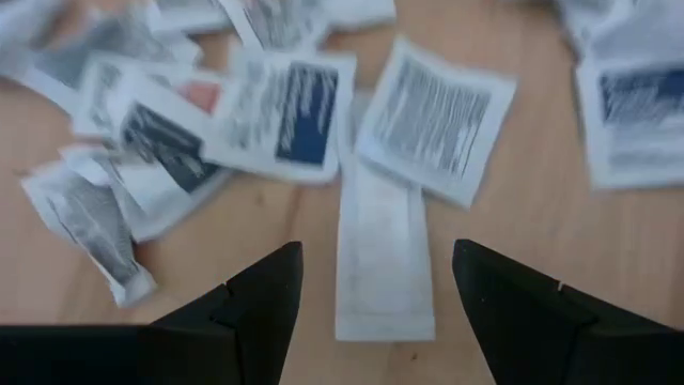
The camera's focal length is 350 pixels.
fingertips to the white strip near (382, 260) (centimeters): 0.3 right / 1.3 down / 1.6 forward
